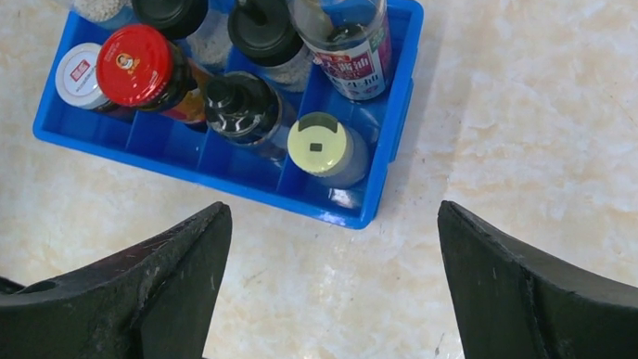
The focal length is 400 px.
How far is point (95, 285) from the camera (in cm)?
7.2
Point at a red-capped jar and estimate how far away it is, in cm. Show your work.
Location: (152, 81)
Opposite edges: (146, 110), (166, 40)
Size in the image = √((166 - 146)² + (110 - 40)²) = 73 px
Actual size ≈ 5.8 cm
Depth = focal length · actual size / size in the image = 400 · 5.8 / 73 = 31.8 cm
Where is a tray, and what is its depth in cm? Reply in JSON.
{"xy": [152, 144], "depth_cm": 42.5}
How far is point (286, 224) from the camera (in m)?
0.421
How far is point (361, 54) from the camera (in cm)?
28.2
